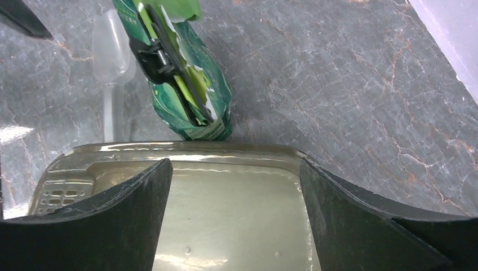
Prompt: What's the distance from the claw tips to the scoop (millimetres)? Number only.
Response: 322

